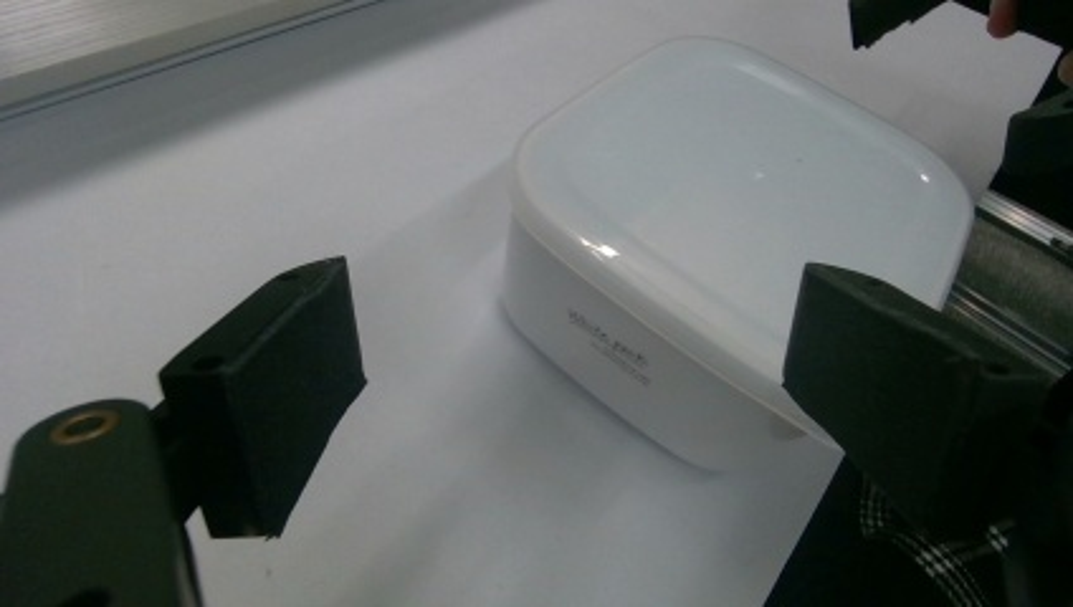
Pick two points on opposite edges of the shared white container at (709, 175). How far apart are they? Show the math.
Actual size ≈ 13.0 cm
Edges: (592, 393), (833, 97)
Apparent size = √((833 - 592)² + (393 - 97)²) = 382 px
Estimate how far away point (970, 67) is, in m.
0.378
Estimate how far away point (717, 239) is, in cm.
14.5
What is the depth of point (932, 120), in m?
0.327
